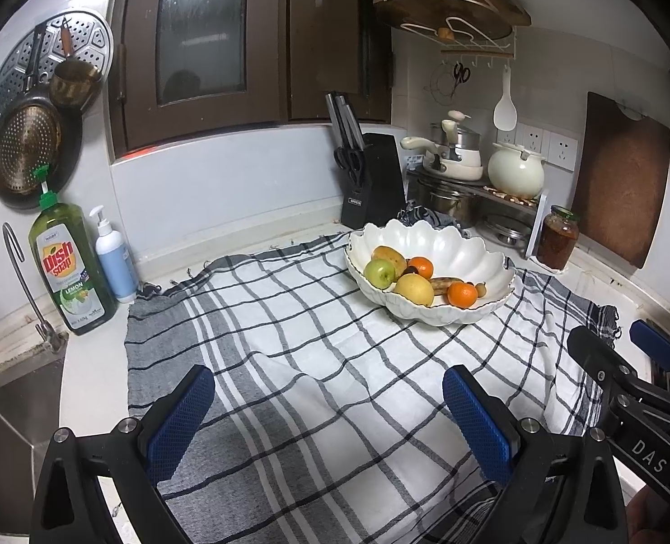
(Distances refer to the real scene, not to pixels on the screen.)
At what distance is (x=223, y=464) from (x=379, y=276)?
33.1cm

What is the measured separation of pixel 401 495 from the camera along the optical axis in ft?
0.606

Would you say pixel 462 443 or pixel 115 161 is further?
pixel 115 161

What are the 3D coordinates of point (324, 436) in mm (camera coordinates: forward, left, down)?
(241, 10, 162)

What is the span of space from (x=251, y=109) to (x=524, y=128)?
723 millimetres

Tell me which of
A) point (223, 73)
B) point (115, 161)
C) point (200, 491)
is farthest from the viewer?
point (223, 73)

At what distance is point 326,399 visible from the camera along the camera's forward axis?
280 mm

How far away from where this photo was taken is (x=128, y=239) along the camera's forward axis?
43.8 centimetres

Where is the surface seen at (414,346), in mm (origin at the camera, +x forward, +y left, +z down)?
(350, -106, 98)

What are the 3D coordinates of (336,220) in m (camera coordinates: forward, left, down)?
(0.725, -0.004, -0.137)

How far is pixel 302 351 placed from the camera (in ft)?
1.125

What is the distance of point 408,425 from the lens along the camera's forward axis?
0.250 metres

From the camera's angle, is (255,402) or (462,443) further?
(255,402)

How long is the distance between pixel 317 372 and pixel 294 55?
0.687 metres

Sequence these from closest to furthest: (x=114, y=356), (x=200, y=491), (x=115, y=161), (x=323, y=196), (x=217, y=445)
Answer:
1. (x=200, y=491)
2. (x=217, y=445)
3. (x=114, y=356)
4. (x=115, y=161)
5. (x=323, y=196)

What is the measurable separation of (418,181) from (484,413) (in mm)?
752

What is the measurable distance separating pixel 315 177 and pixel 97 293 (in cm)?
53.6

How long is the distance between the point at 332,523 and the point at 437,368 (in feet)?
0.725

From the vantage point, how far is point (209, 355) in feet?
1.078

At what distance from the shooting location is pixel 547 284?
0.458 meters

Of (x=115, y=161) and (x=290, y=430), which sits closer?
(x=290, y=430)

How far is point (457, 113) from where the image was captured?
617mm

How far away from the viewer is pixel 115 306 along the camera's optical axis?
0.395 metres
